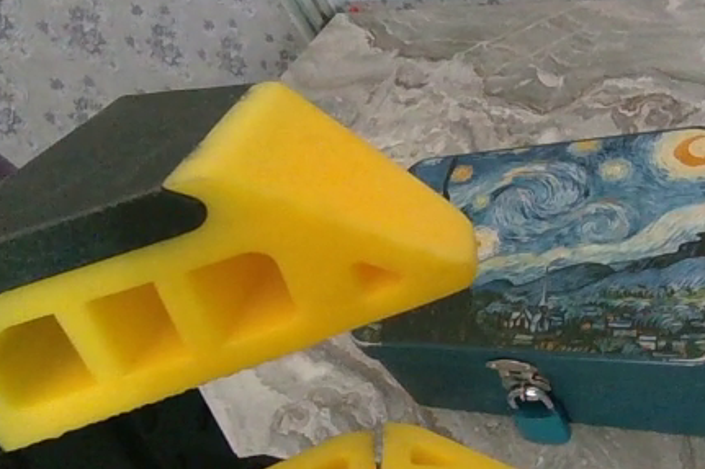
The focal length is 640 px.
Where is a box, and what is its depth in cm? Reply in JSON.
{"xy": [606, 245], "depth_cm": 28.8}
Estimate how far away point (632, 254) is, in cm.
27.9
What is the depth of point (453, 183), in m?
0.360
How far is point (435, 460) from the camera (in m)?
0.081
